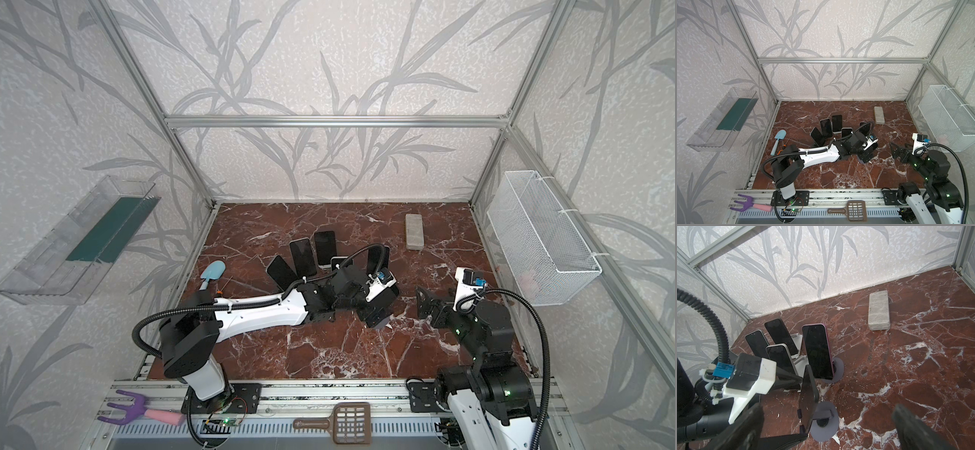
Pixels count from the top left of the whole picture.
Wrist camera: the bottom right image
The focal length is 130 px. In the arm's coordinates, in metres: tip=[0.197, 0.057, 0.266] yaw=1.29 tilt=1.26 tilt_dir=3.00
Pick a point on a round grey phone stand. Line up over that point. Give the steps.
Round grey phone stand: pixel (824, 429)
Where the gripper would land: (876, 448)
Error right in the picture ≈ -0.116 m
Error up in the picture ≈ 0.038 m
Picture right, in the arm's axes = (cos(yaw), sin(yaw)) = (cos(1.29), sin(1.29)) = (0.277, 0.961)
Picture up, in the arm's axes = (-sin(yaw), cos(yaw)) = (-0.961, 0.277)
Move = error right × picture right + error up × picture up = -0.116 × (0.277, 0.961) + 0.038 × (-0.961, 0.277) = (-0.069, -0.101) m
New position = tip + move = (0.197, 0.057) + (-0.069, -0.101) = (0.128, -0.044) m
Distance to move = √((-0.069)² + (-0.101)²) = 0.122 m
Lined up already (within 0.02 m)? 0.122 ≥ 0.02, so no
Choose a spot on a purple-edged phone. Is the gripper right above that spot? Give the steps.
Purple-edged phone: pixel (817, 350)
Where the gripper would land: (876, 448)
Error right in the picture ≈ -0.091 m
Error up in the picture ≈ 0.181 m
Picture right, in the arm's axes = (cos(yaw), sin(yaw)) = (cos(1.29), sin(1.29)) = (0.277, 0.961)
Picture up, in the arm's axes = (-sin(yaw), cos(yaw)) = (-0.961, 0.277)
Move = error right × picture right + error up × picture up = -0.091 × (0.277, 0.961) + 0.181 × (-0.961, 0.277) = (-0.199, -0.037) m
New position = tip + move = (0.197, 0.057) + (-0.199, -0.037) = (-0.002, 0.020) m
Distance to move = √((-0.199)² + (-0.037)²) = 0.202 m
Lined up (within 0.02 m)? 0.202 ≥ 0.02, so no
